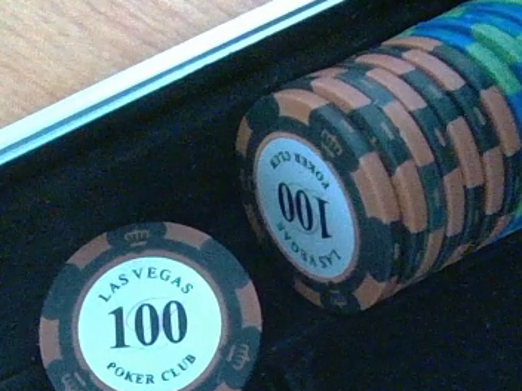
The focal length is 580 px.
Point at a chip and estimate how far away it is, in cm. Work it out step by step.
Pixel: (150, 320)
Edge pixels: (39, 331), (260, 331)
Size in the image = 260 - 39 = 221 px
Actual size: about 3.9 cm
Depth = focal length * actual size / size in the image = 580 * 3.9 / 221 = 10.2 cm
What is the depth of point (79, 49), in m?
0.119
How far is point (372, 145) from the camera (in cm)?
8.3
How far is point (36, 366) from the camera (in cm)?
11.2
